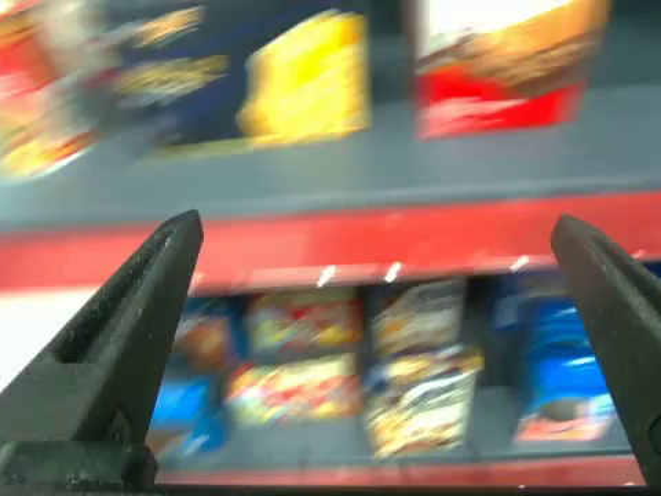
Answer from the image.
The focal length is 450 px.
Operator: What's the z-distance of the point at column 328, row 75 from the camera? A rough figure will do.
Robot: 31 cm
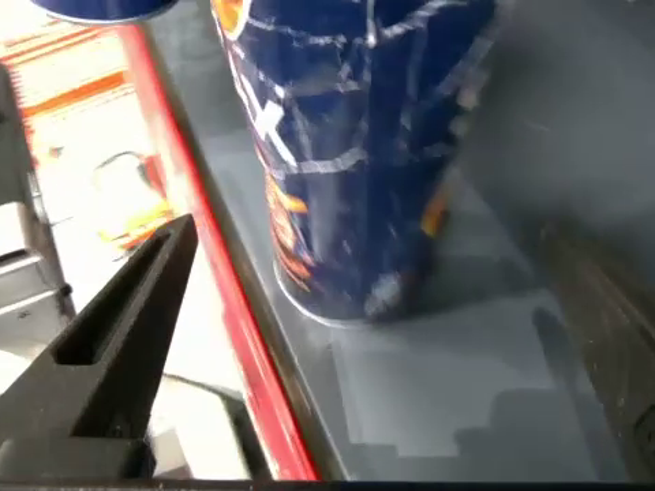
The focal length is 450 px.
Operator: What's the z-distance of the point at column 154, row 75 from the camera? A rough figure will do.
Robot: 29 cm
